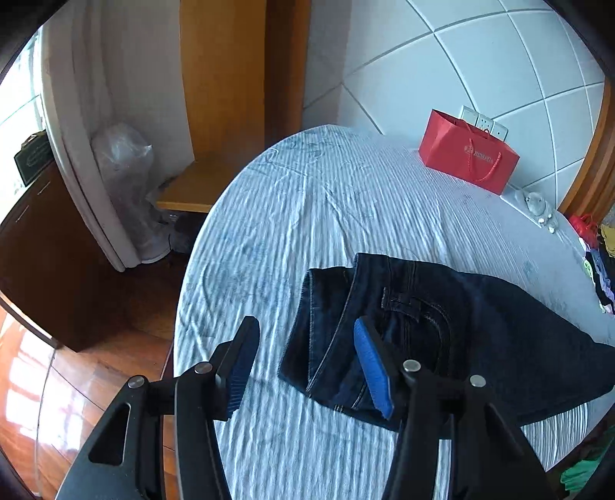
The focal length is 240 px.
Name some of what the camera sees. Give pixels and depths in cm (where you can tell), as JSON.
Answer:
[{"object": "white padded headboard", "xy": [481, 57]}, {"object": "pale blue striped bed", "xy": [307, 215], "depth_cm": 34.9}, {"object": "red paper bag", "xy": [467, 151], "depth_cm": 42.6}]

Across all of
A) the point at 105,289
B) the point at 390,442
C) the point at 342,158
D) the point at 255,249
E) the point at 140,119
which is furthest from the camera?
the point at 105,289

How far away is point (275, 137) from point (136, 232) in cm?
86.5

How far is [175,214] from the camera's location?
0.94 meters

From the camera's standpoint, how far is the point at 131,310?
0.94m

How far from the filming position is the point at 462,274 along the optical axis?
0.856 feet

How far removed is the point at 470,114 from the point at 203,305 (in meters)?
1.02

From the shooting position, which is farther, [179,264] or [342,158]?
[179,264]

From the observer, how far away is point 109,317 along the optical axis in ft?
2.93

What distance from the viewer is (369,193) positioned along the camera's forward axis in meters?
0.40

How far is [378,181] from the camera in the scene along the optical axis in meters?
0.43

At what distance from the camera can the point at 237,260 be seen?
28.9 centimetres

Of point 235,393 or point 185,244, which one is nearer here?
point 235,393

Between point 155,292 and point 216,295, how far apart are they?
1009mm

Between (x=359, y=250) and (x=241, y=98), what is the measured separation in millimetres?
635

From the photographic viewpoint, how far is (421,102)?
0.63 meters

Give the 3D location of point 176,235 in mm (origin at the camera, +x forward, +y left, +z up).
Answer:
(1059, 646, 134)

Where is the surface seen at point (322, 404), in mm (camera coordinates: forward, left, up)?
(191, -17, -132)
